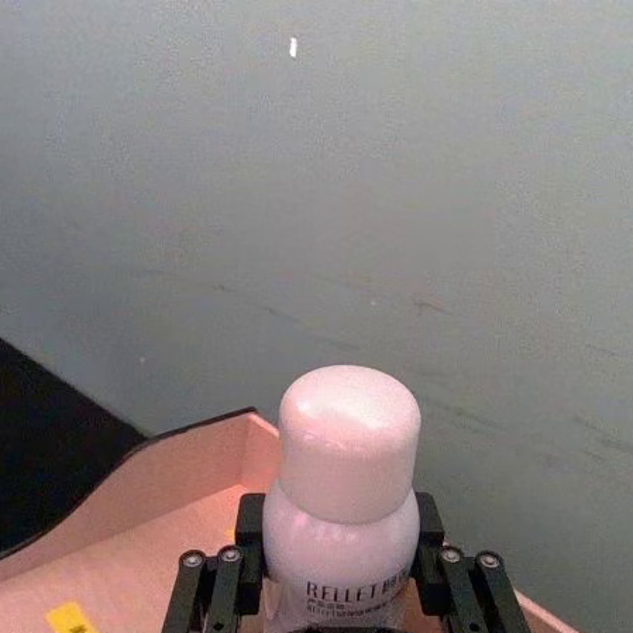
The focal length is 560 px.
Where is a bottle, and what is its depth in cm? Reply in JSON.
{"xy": [340, 506], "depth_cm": 12.6}
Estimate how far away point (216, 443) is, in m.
0.347
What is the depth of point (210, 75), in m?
0.414
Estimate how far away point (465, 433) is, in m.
0.351
